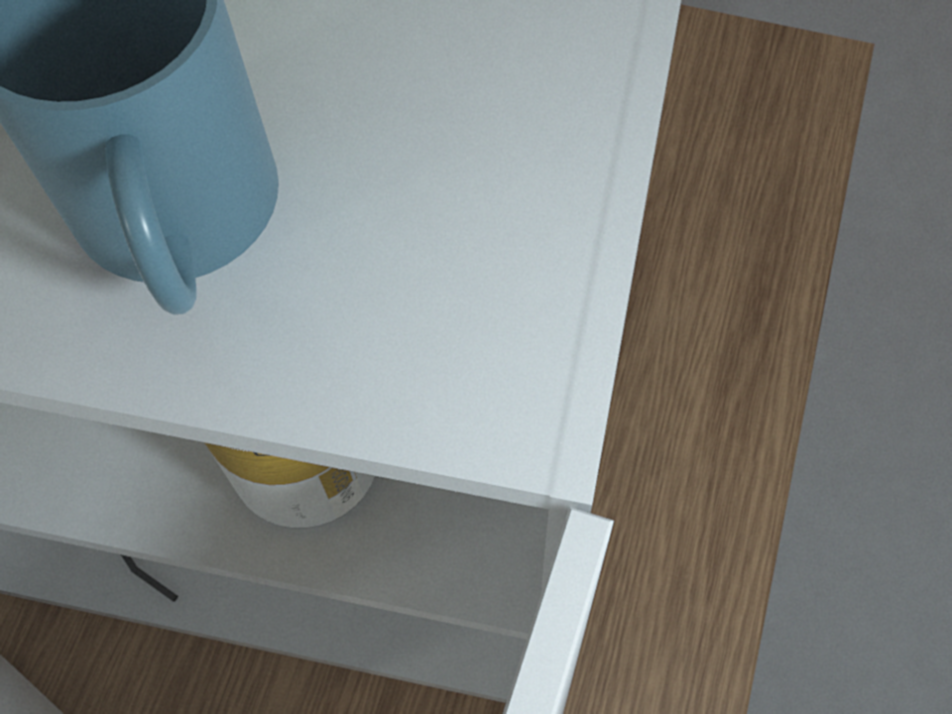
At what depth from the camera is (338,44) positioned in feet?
1.40

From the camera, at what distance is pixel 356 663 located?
705 millimetres

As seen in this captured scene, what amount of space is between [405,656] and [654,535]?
7.29 inches

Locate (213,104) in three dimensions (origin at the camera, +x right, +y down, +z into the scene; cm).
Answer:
(-7.7, -7.4, 32.6)

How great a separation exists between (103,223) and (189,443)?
234mm

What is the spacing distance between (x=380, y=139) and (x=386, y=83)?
0.084 feet

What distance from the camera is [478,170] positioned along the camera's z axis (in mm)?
398

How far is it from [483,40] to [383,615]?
41.6 cm

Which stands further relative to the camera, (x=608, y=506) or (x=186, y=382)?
(x=608, y=506)

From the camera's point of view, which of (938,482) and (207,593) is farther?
(938,482)

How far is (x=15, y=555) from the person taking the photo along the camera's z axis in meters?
0.74

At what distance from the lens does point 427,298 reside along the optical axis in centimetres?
37.5

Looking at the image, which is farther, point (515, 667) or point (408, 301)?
point (515, 667)

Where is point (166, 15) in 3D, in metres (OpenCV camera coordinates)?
(-0.101, -0.112, 0.365)

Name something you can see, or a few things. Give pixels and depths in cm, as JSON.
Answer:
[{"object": "mug", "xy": [145, 124], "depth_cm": 31.1}]

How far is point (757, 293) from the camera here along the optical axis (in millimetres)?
831

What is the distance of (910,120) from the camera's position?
167.2cm

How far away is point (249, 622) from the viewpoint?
719 millimetres
